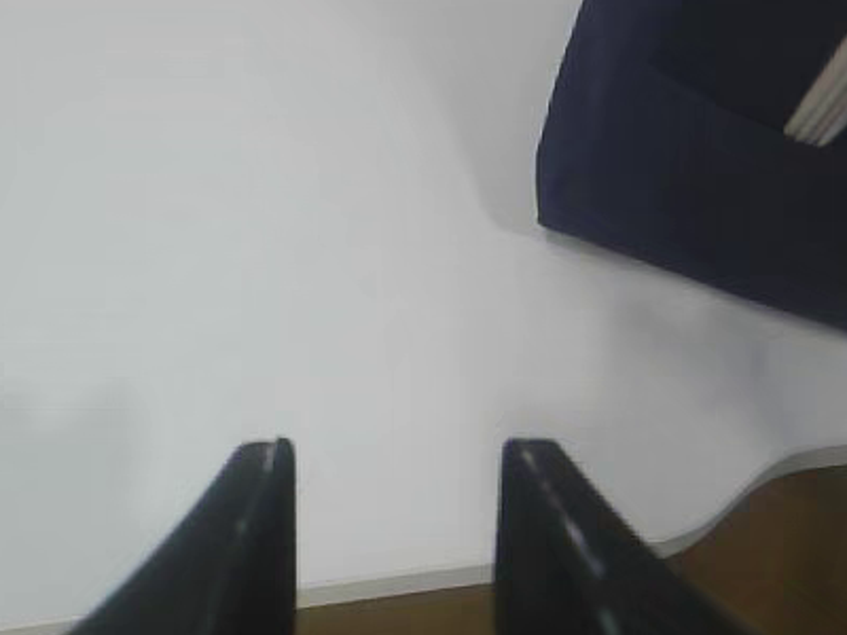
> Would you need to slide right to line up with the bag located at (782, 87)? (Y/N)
Y.
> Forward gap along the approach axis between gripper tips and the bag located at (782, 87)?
19.2 centimetres.
